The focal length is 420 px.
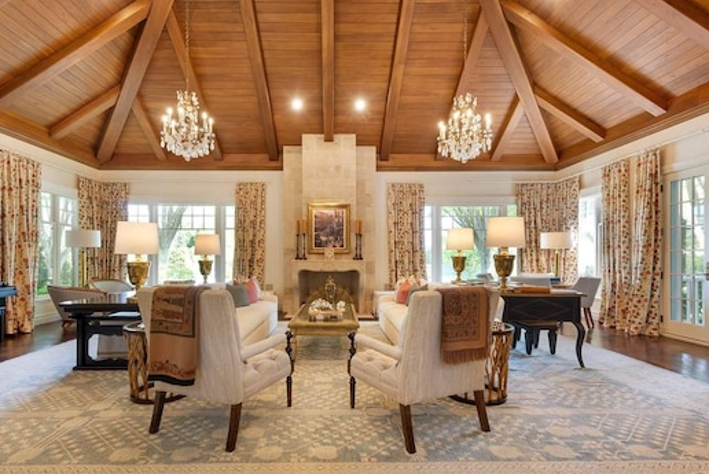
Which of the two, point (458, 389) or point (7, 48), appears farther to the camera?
point (7, 48)

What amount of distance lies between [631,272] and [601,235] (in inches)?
45.4

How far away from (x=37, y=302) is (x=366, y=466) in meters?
6.89

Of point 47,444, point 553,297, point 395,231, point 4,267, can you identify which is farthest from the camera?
point 395,231

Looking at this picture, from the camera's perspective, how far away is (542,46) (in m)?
6.58

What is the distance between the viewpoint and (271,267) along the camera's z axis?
28.6 feet

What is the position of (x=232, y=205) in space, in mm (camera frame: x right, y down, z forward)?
(-2648, -689, 8857)

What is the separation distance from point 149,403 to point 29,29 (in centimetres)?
500

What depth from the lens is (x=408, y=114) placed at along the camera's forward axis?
8.10m

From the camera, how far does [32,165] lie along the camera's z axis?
6.40 meters

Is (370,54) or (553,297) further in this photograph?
(370,54)

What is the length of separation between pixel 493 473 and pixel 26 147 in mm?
7867

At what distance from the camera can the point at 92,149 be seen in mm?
8202

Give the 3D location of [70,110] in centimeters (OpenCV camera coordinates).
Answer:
(-493, -219, 688)

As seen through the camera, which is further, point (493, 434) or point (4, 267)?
point (4, 267)

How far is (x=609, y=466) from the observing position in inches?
101

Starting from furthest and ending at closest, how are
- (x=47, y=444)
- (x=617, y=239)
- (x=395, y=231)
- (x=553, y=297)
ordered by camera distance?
(x=395, y=231) → (x=617, y=239) → (x=553, y=297) → (x=47, y=444)

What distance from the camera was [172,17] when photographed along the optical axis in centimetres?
594

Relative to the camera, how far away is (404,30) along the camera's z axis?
6.33 metres

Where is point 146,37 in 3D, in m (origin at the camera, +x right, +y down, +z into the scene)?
(-3.14, -3.00, 6.01)

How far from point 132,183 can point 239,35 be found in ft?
13.9

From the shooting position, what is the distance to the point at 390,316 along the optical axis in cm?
507

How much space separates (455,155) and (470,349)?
3.26 meters
